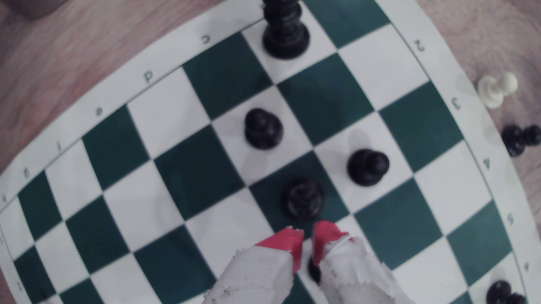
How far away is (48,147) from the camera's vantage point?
191 mm

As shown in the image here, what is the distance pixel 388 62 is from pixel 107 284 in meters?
0.20

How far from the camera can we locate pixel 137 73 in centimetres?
19.0

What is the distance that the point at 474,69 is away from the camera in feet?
0.57

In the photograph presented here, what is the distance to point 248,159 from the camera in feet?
0.59

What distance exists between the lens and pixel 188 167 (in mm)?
182

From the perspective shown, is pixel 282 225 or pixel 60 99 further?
pixel 60 99

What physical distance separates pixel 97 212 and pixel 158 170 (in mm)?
47

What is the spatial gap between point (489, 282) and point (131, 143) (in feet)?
0.71

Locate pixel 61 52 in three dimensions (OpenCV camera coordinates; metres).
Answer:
(-0.142, -0.068, 0.200)

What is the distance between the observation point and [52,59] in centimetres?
20.1

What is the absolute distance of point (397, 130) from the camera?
0.17 m

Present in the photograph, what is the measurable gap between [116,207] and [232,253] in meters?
0.07

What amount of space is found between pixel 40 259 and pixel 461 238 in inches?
10.08

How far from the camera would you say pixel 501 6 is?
177 millimetres

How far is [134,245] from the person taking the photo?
7.08 inches

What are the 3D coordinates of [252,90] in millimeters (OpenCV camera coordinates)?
(-9, -31, 183)

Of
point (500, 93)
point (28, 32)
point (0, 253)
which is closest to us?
point (500, 93)

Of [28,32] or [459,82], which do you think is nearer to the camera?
[459,82]

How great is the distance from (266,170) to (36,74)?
179mm

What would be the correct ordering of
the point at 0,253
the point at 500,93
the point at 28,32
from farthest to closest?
the point at 28,32
the point at 0,253
the point at 500,93

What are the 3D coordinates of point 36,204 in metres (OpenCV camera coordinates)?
(-0.153, 0.034, 0.188)

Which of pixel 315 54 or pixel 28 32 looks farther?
pixel 28 32
